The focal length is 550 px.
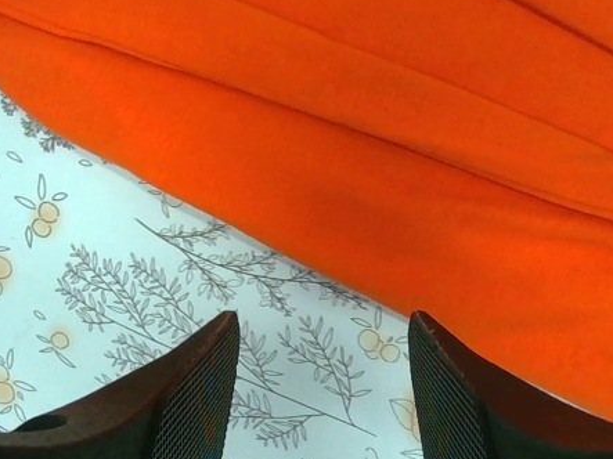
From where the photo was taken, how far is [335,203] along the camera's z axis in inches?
8.34

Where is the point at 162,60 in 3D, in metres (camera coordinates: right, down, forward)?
(-0.055, -0.065, 0.214)

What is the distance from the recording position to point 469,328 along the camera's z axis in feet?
0.688

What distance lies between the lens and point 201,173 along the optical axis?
215 mm

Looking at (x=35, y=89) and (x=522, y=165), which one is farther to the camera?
(x=35, y=89)

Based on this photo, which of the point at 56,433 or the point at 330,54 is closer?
the point at 56,433

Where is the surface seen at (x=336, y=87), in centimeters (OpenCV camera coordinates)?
(1.2, -5.3, 20.7)

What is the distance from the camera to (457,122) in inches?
7.92

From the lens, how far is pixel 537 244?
20.4cm

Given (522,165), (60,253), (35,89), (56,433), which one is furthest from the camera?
(60,253)

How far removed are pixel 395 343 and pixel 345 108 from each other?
9.8cm

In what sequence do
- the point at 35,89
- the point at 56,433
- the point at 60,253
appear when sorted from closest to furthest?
the point at 56,433
the point at 35,89
the point at 60,253

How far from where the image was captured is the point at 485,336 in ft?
0.688

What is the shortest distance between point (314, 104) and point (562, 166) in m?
0.095

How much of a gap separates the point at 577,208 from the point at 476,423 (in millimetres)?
144

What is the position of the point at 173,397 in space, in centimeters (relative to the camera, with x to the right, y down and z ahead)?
(-2.1, 2.7, 8.7)

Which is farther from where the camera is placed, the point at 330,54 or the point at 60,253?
the point at 60,253

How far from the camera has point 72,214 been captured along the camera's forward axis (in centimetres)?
24.0

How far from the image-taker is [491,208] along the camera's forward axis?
0.205 metres

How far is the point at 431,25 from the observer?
206mm

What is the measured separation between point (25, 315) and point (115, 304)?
0.146 feet

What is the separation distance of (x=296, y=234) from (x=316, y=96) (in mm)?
53

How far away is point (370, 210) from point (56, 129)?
0.426 ft
